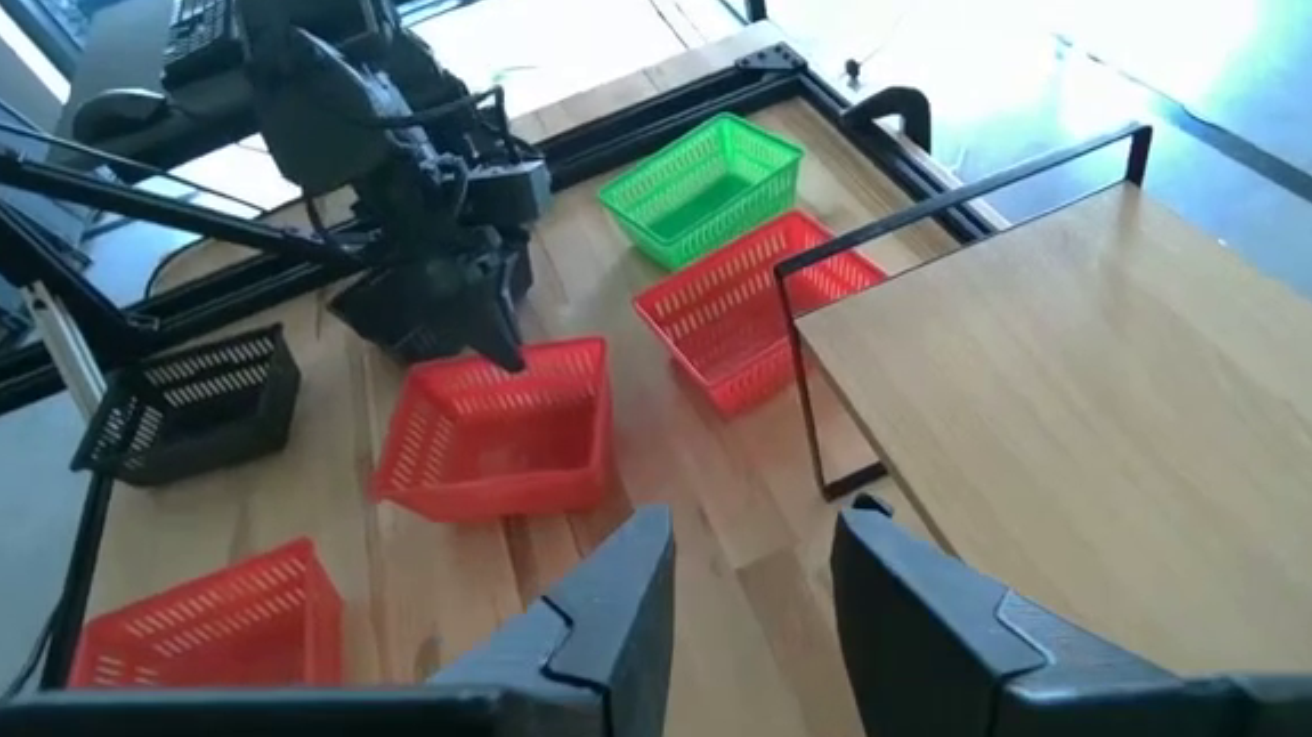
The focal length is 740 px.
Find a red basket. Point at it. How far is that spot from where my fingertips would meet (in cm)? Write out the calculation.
Where the fingertips would meet: at (757, 532), depth ≈ 10.9 cm
Red basket: at (498, 446), depth ≈ 57.0 cm
Forward = object depth − fingertip depth = 57.0 − 10.9 = 46.1 cm
Right of the fingertips ≈ -15.5 cm
Down from the fingertips ≈ 1.2 cm
Total distance = √(forward² + right² + down²) = √(46.1² + (-15.5)² + 1.2²) = 48.7 cm
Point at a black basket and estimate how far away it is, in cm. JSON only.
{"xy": [229, 373], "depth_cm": 64.7}
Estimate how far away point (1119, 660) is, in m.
0.06
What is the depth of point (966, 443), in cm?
31.4
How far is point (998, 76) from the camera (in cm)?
239.9
